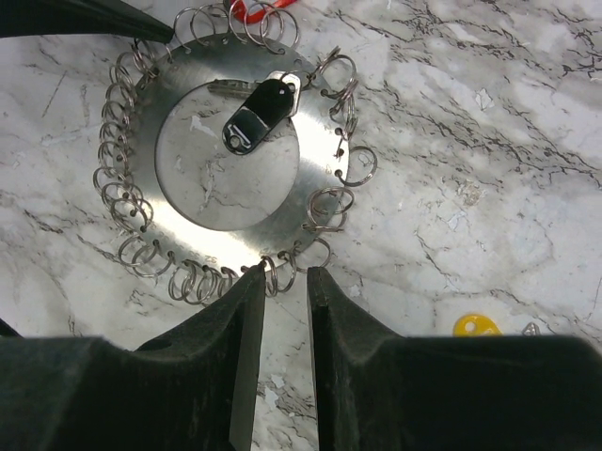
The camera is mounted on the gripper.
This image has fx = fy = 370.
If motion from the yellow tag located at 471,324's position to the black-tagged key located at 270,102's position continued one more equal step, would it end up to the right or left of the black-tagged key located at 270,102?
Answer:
Left
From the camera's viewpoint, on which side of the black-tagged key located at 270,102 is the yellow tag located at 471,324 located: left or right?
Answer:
Right
